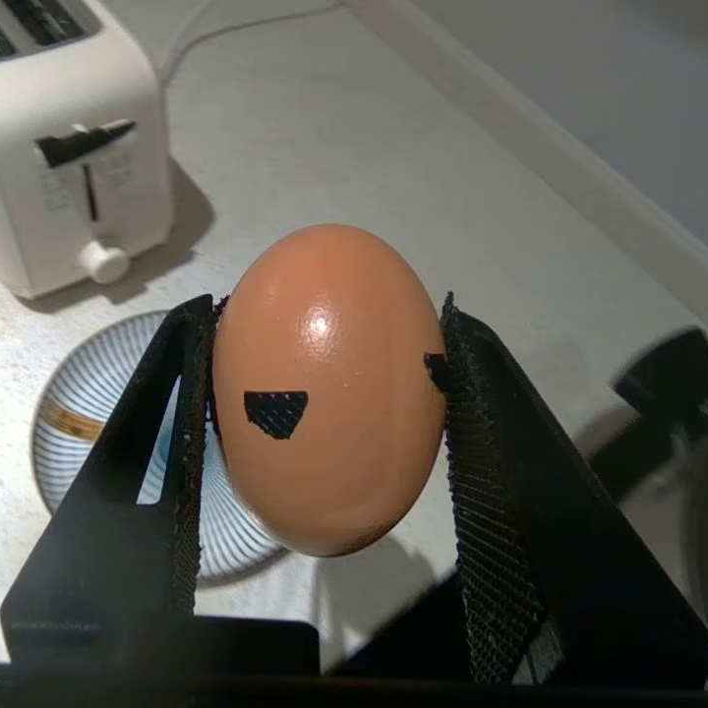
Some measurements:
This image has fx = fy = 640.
- If a flash went off at the camera, which object would its light reach first, the egg at (330, 409) or the white toaster?
- the egg
- Which side edge of the image is the white toaster close to, left or right?
- left
- Cutting a taut straight cable from the camera to each object, which object, the egg at (330, 409) or the white toaster, gets the shorter cable?
- the egg
- Which vertical rule-of-thirds line is the white toaster nearer to: left or right?
- left
